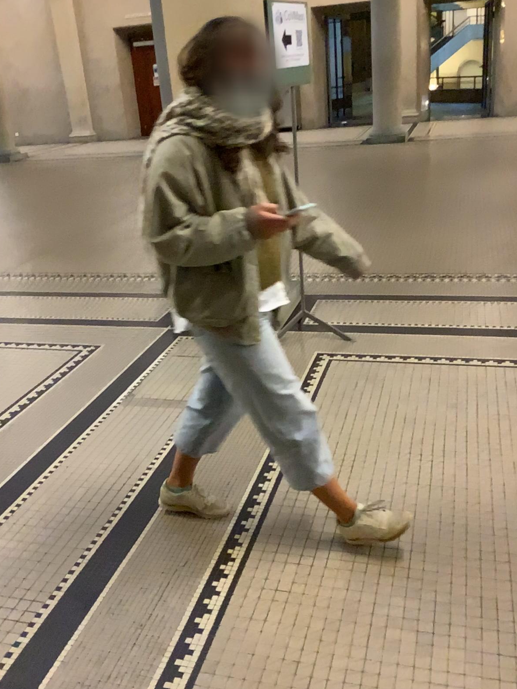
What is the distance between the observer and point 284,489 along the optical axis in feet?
8.80

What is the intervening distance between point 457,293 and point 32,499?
3.01 meters

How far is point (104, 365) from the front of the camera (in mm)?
3964

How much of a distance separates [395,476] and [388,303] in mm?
2004

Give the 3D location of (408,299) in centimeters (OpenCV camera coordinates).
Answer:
(99, -29, 456)

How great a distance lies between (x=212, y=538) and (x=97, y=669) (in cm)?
63

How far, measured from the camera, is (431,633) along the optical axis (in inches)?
77.7

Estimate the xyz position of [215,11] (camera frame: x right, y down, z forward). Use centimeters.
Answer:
(-24, -187, 387)

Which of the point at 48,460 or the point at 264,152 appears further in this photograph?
the point at 48,460

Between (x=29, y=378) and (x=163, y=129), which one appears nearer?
(x=163, y=129)

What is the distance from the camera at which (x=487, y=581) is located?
2146mm

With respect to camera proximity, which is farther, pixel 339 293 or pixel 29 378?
pixel 339 293

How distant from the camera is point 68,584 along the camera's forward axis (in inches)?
89.9

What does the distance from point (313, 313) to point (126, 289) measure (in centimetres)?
140

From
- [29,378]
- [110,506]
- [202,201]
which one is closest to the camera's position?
[202,201]

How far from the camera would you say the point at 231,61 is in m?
1.82

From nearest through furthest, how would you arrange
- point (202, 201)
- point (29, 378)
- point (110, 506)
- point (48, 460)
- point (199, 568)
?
point (202, 201)
point (199, 568)
point (110, 506)
point (48, 460)
point (29, 378)

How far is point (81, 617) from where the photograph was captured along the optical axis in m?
2.14

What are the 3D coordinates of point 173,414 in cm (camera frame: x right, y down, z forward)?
(-41, 34, 335)

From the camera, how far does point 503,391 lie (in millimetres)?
3291

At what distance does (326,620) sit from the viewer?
2.05 metres

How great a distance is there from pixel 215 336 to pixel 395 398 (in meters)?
1.53

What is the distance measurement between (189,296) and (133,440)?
1312mm
